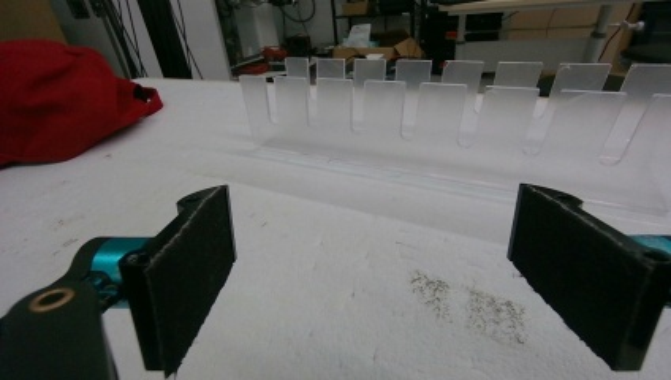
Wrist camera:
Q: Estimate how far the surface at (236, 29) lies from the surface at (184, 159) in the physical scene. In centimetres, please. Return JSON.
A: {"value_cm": 316.6}
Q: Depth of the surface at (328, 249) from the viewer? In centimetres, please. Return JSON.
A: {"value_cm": 20.0}
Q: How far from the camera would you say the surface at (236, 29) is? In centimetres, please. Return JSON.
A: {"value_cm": 305.1}
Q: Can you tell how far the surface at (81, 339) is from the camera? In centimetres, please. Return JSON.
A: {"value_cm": 4.7}
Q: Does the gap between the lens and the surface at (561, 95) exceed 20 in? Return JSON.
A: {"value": false}
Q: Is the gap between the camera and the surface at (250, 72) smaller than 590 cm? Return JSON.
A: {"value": true}
